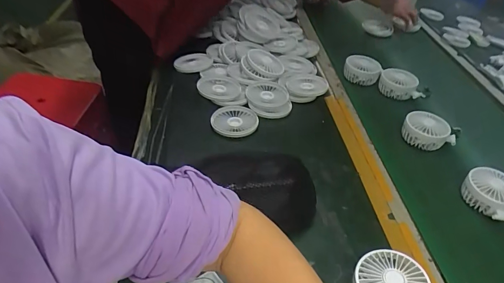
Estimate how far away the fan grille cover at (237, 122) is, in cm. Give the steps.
Edges: (210, 122), (259, 122)
Real size ≈ 9.4 cm
Size in the image = 259 − 210 = 49 px
Focal length ≈ 340 px
Distance from the camera = focal length × real size ÷ size in the image = 340 × 9.4 ÷ 49 = 65.2 cm
